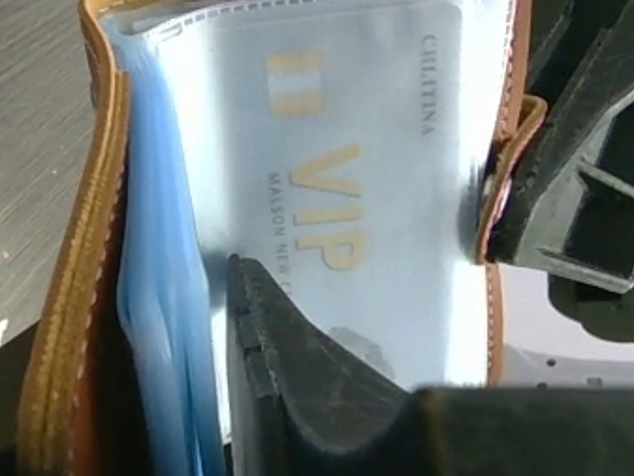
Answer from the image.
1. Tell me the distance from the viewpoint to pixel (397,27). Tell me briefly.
Pixel (397,27) is at a depth of 0.128 m.
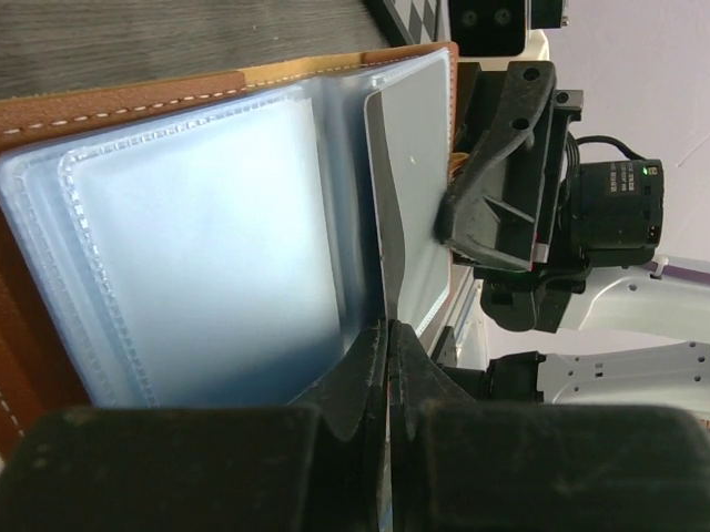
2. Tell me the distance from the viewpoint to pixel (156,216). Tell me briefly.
Pixel (156,216) is at a depth of 0.095 m.
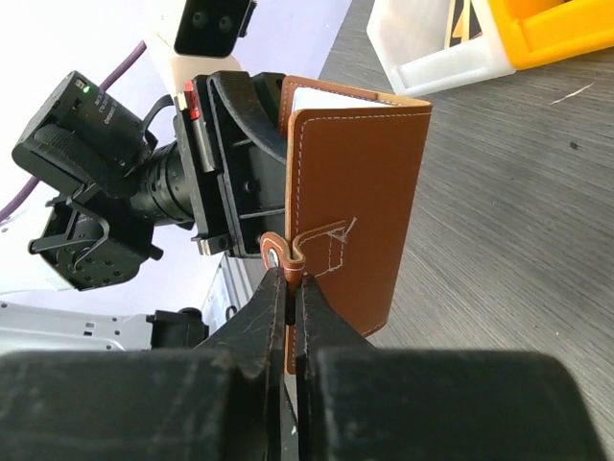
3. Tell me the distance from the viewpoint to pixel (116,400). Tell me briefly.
Pixel (116,400) is at a depth of 0.031 m.
